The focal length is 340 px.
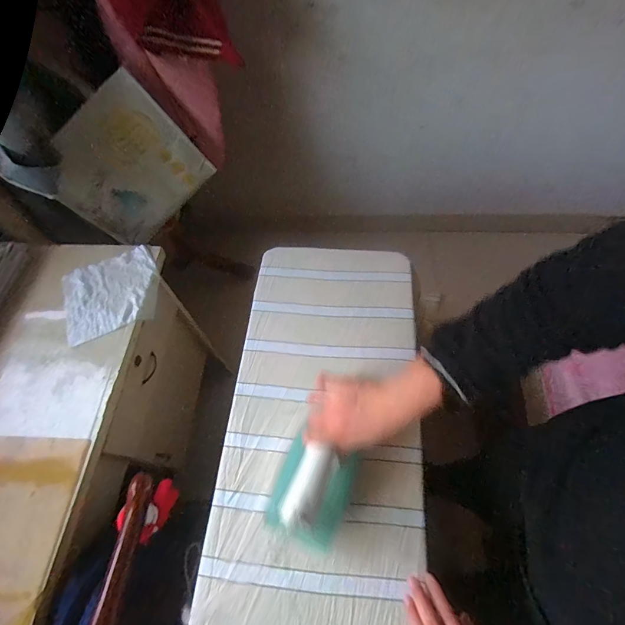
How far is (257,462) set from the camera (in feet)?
1.725

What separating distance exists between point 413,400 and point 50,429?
55.5cm

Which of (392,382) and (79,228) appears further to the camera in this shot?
(79,228)

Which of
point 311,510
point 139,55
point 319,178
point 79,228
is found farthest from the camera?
point 319,178

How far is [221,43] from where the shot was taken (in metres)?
0.714

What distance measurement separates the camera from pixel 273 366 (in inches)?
23.52

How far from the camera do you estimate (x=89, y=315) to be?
63.7 centimetres

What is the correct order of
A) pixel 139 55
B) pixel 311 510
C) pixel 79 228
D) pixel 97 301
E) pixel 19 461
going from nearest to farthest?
pixel 311 510
pixel 19 461
pixel 97 301
pixel 139 55
pixel 79 228

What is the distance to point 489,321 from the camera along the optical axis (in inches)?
14.37

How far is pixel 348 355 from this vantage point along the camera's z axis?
599mm

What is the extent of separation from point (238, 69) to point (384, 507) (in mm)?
922

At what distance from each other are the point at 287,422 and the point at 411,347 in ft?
0.805

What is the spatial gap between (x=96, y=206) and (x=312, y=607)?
91.8 centimetres

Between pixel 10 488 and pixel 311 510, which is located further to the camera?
pixel 10 488

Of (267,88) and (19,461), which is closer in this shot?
(19,461)

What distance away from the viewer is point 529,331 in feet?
1.109

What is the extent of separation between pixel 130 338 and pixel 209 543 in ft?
1.188

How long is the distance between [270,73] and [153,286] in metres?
0.564

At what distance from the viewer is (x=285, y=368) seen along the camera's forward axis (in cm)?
59.6

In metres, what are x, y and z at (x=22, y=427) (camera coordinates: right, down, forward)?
(-0.458, 0.181, 0.540)

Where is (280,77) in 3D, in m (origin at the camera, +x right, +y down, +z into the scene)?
(-0.075, -0.557, 0.812)

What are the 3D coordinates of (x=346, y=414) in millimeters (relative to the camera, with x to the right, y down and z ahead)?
(41, 121, 406)

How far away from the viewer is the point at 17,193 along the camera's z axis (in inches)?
28.67
